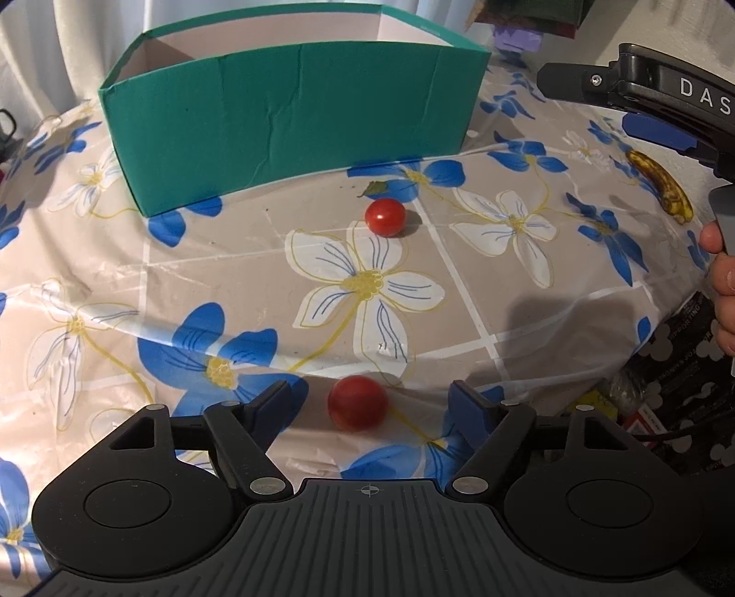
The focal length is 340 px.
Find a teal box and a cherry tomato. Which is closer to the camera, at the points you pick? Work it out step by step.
Teal box: at (225, 102), depth: about 17.1 cm
Cherry tomato: at (356, 401), depth: about 14.8 cm
Comparison: 14.8 < 17.1
Closer to the camera: cherry tomato
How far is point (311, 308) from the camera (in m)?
0.190
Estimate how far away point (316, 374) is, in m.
0.170
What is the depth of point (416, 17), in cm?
26.8
